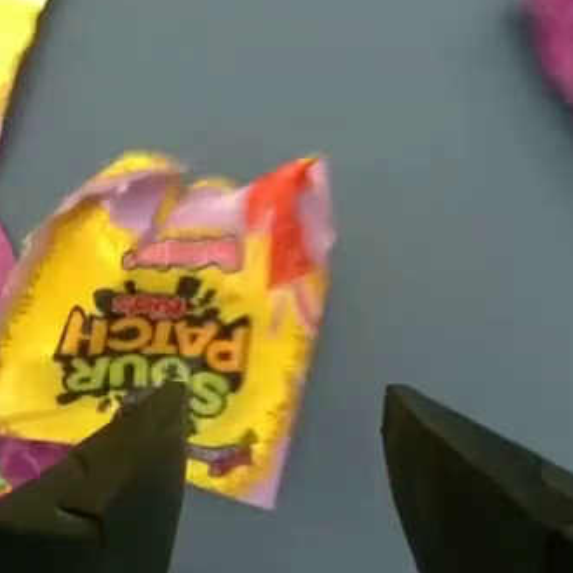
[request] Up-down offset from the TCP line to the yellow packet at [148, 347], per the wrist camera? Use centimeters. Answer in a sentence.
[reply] Go 1 cm up.
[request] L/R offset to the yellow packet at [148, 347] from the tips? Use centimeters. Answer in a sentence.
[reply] My estimate is 3 cm left.
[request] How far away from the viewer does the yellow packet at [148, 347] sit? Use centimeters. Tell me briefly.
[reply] About 11 cm.
